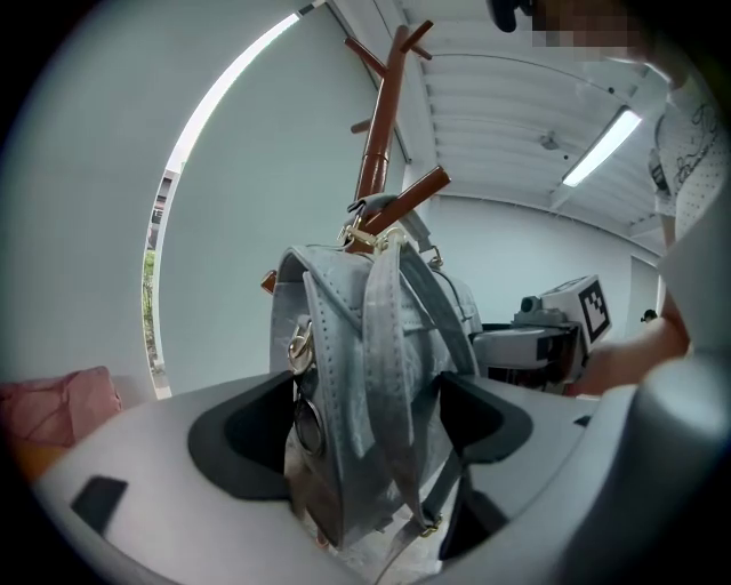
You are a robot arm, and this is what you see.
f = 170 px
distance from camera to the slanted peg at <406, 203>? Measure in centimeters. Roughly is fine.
Around 15 centimeters.
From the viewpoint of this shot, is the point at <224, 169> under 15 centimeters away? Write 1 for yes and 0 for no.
0
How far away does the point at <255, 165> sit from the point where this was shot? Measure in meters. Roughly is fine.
Around 0.41 meters.
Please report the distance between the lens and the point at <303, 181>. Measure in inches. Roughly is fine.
Around 24 inches.
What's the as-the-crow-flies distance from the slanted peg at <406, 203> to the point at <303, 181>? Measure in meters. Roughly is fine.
Around 0.65 meters.
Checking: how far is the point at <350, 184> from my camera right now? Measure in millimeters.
Around 893 millimeters.
